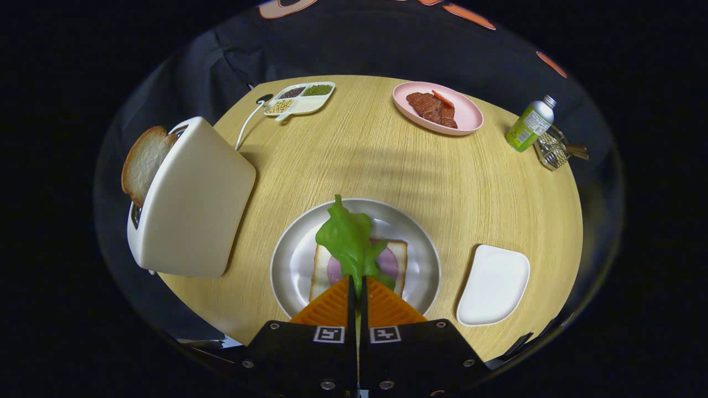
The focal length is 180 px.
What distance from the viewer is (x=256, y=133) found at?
0.34 meters

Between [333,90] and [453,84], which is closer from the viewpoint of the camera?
[333,90]

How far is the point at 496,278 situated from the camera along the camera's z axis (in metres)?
0.20

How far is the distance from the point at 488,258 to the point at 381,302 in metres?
0.21

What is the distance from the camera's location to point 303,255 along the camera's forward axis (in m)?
0.23

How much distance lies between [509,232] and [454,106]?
1.168ft

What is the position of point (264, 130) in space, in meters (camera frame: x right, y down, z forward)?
(-0.216, -0.199, 0.338)

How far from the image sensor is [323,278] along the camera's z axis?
0.654 feet

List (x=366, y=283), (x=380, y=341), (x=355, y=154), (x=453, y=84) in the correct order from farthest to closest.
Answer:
(x=453, y=84) > (x=355, y=154) > (x=366, y=283) > (x=380, y=341)

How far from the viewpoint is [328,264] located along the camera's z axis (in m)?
0.20

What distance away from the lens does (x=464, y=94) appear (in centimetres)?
38.5

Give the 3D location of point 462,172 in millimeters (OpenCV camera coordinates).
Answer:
(178, -67, 272)

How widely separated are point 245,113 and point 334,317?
0.58 metres

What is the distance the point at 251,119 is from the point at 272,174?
246 mm

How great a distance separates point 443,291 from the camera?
0.20m

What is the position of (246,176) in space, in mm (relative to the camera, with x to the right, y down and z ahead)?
(-177, -53, 242)

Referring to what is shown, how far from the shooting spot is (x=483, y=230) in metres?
0.23

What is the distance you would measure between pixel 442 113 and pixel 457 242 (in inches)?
11.47

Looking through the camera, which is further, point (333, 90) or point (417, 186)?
point (333, 90)

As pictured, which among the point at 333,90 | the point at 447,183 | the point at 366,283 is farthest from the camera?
the point at 333,90

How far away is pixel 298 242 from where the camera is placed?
0.751 ft

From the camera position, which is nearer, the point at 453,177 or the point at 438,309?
the point at 438,309

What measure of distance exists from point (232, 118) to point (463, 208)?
636 mm
